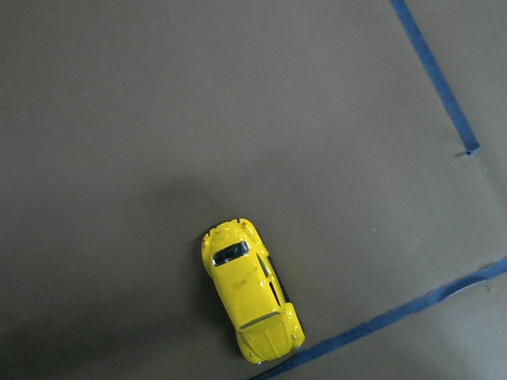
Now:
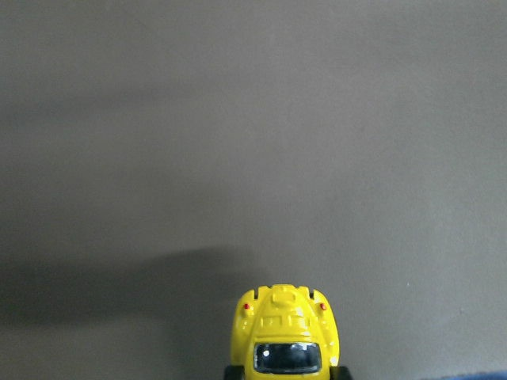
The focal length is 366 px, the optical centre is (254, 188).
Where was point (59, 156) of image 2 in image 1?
[98, 275]
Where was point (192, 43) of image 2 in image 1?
[176, 146]
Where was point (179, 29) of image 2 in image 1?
[162, 138]
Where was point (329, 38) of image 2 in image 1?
[289, 103]
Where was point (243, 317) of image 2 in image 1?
moved
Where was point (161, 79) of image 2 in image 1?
[160, 184]
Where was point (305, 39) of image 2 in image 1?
[268, 111]
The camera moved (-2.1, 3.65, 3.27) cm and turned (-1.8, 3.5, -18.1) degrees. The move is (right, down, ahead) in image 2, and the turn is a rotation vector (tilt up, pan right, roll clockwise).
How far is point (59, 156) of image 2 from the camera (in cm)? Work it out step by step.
Match in image 1: (98, 275)
Lens distortion: small
Corrected for the turn = (98, 275) rotated by (1.8, -3.5, 18.1) degrees = (54, 208)
Parallax in y = 208 - 156 = 52 px
Pixels from centre = 208 - 188 = 20 px
Depth = (focal length * move down - pixels from centre * move ahead) / parallax = (366 * 3.65 - 20 * 3.27) / 52 = (1335.9 - 65.4) / 52 = 1270.5 / 52 = 24.4 cm
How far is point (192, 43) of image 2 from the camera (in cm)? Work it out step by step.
Match in image 1: (176, 146)
Lens distortion: small
Corrected for the turn = (176, 146) rotated by (1.8, -3.5, 18.1) degrees = (171, 108)
Parallax in y = 108 - 43 = 65 px
Pixels from centre = 108 - 188 = -80 px
Depth = (focal length * move down - pixels from centre * move ahead) / parallax = (366 * 3.65 - (-80) * 3.27) / 65 = (1335.9 - (-261.6)) / 65 = 1597.5 / 65 = 24.6 cm
